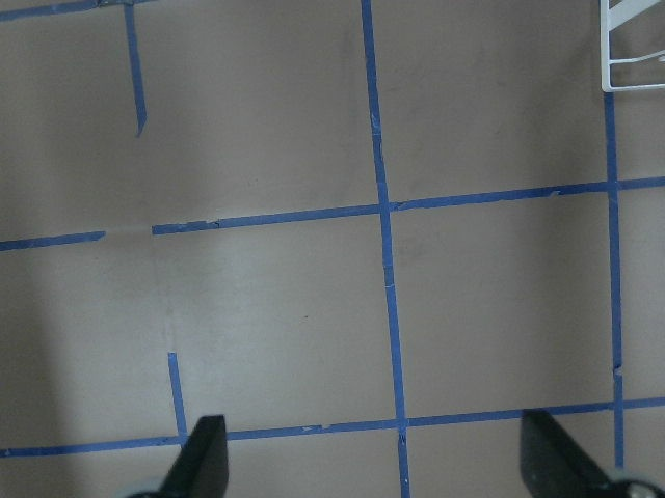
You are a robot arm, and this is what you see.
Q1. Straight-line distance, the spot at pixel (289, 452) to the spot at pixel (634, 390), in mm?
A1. Approx. 385 mm.

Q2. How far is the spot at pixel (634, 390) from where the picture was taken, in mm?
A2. Approx. 524 mm.

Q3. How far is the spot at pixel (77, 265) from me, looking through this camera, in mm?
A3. Approx. 527 mm.

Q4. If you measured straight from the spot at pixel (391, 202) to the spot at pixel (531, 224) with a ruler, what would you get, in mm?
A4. Approx. 149 mm.

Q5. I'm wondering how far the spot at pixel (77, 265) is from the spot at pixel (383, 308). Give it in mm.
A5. Approx. 337 mm.

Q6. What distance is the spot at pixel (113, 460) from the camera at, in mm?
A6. Approx. 552 mm.

